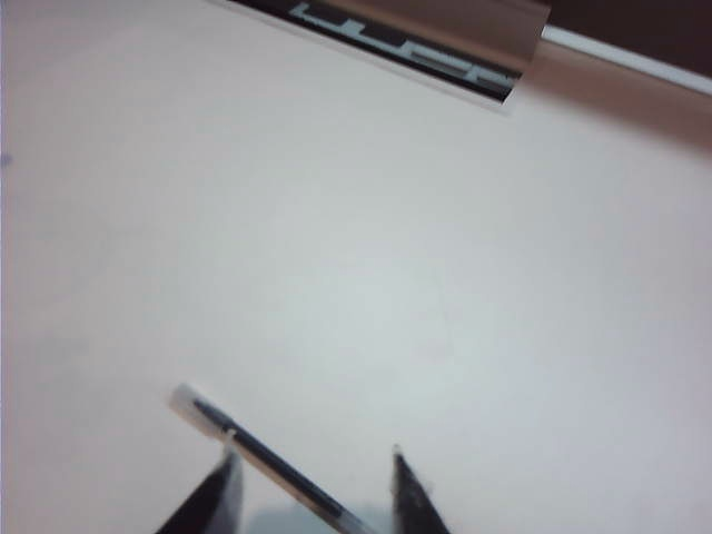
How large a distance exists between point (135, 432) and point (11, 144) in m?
0.274

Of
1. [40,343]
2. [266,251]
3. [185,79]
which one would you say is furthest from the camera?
[185,79]

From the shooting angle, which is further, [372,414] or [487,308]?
[487,308]

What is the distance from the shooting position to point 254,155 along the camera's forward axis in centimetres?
41.9

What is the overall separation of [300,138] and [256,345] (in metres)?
0.201

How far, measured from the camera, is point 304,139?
43.5 centimetres

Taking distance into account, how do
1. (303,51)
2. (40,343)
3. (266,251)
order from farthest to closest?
(303,51) > (266,251) > (40,343)

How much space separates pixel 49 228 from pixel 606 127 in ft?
1.566

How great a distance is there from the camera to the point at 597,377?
0.319 m

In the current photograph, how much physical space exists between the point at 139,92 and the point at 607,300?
0.425m

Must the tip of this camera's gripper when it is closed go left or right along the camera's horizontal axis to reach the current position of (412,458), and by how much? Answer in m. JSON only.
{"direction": "right", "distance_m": 0.036}

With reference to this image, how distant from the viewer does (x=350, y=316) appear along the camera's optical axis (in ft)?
1.089

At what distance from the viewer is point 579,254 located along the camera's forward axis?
38.0 cm

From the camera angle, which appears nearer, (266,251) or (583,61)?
(266,251)

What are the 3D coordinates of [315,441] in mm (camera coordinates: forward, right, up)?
(281, -26, -98)

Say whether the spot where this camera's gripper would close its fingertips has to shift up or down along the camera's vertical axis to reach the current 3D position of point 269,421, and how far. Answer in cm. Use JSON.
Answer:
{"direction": "down", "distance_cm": 5.1}

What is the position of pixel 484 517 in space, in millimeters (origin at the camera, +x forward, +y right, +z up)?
(265, 64, -132)

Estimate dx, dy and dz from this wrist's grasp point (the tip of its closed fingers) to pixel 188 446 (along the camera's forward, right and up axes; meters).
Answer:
(0.178, -0.085, -0.061)

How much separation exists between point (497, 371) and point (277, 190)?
21.1 cm

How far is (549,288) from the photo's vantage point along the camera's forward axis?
1.175 ft

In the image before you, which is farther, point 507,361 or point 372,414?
point 507,361

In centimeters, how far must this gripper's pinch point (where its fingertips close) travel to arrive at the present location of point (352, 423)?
20.1

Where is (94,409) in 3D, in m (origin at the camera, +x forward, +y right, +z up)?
(0.282, -0.149, -0.080)

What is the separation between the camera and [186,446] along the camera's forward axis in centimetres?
27.4

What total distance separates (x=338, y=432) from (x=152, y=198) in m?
0.225

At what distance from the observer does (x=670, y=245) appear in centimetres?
39.3

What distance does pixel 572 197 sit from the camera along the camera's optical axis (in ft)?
1.369
